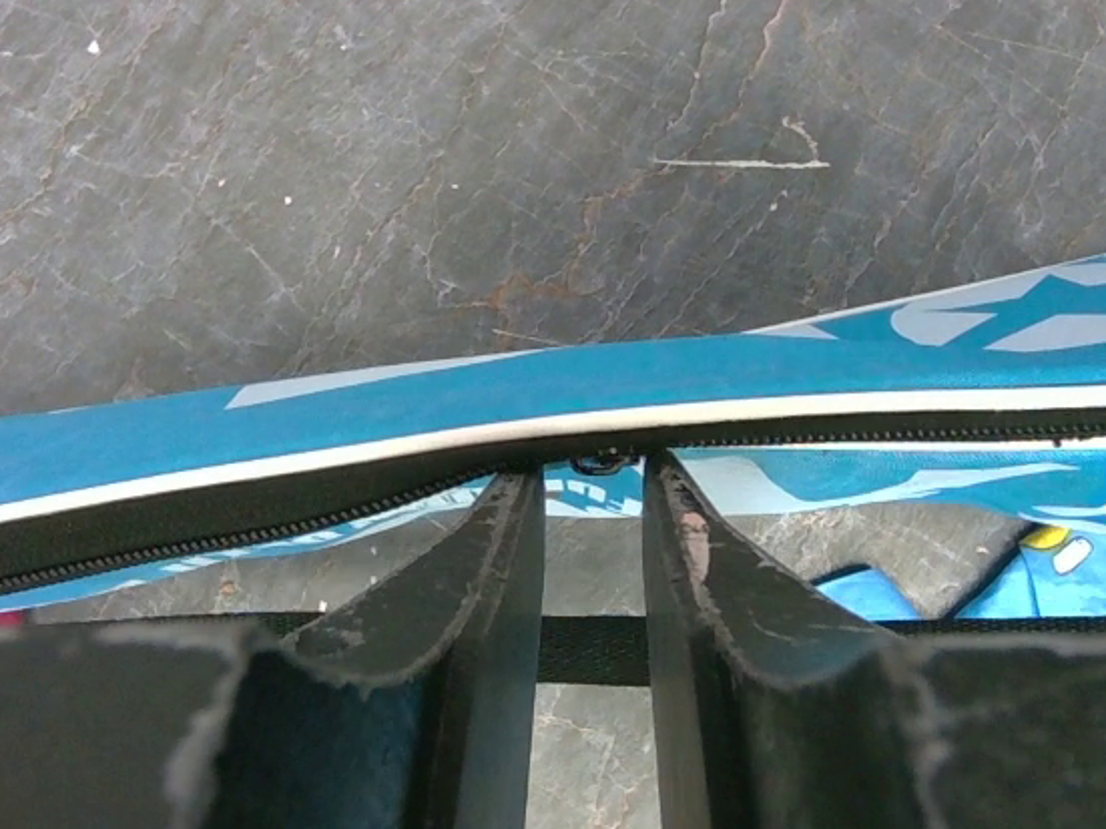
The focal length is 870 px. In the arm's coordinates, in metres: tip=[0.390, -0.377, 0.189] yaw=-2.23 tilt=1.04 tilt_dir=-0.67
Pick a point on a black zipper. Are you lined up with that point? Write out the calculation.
Black zipper: pixel (629, 444)
Where the gripper would land if lowered vertically: (592, 470)
Error right in the picture ~ 0.006 m
Error up in the picture ~ 0.003 m
Picture right, in the arm's axes = (cos(yaw), sin(yaw)) = (cos(-2.23), sin(-2.23)) = (-0.612, -0.790)
Picture up, in the arm's axes = (-sin(yaw), cos(yaw)) = (0.790, -0.612)
Move = error right * picture right + error up * picture up = 0.006 * (-0.612, -0.790) + 0.003 * (0.790, -0.612) = (-0.001, -0.007) m
Goal = tip + move = (0.390, -0.377) + (-0.001, -0.007) = (0.389, -0.384) m
Length of the move = sqrt((-0.001)**2 + (-0.007)**2) = 0.007 m
Lined up (within 0.02 m)? 0.007 < 0.02, so yes
